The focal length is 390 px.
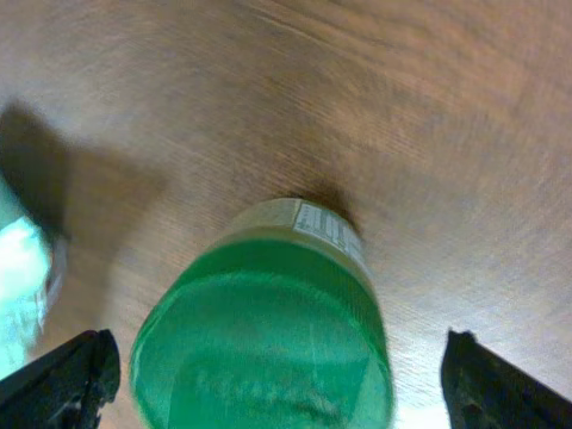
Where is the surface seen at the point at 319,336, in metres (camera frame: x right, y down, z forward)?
(0.008, 0.028, 0.090)

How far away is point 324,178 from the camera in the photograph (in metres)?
0.163

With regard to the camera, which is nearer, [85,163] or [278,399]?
[278,399]

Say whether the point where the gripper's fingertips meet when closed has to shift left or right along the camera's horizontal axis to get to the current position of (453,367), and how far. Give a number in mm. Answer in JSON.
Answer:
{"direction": "right", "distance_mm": 42}

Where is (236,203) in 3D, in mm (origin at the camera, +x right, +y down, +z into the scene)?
(-22, -5, 170)

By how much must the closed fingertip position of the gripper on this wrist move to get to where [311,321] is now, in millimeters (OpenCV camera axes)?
(10, -10, -5)

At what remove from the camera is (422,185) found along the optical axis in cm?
16.0

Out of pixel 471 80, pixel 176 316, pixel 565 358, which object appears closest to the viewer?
pixel 176 316

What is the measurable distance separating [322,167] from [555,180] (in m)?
0.090

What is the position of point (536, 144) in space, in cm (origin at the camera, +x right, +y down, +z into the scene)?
(9.6, -2.7, 15.1)

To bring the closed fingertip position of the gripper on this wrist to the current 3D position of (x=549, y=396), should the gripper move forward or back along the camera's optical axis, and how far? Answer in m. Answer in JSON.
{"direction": "back", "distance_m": 0.027}

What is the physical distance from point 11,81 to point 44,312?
11.5 centimetres

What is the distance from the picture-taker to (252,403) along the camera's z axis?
0.311 feet

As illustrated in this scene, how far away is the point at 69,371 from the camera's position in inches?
2.93

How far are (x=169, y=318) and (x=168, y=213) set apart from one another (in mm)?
90

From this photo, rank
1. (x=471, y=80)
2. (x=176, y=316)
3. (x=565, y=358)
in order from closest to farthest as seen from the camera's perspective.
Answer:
(x=176, y=316) → (x=471, y=80) → (x=565, y=358)

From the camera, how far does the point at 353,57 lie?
151mm

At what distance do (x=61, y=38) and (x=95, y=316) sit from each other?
13.2 cm

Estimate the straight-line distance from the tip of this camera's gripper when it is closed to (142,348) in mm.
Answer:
32

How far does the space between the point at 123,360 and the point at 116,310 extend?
2.9 centimetres

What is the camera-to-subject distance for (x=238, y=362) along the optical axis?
9.3 centimetres

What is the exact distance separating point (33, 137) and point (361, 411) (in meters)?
0.178

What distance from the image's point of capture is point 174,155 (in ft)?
0.552

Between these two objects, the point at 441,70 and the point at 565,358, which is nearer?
the point at 441,70

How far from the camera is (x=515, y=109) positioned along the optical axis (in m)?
0.149

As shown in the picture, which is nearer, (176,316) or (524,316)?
(176,316)

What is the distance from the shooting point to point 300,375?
92 millimetres
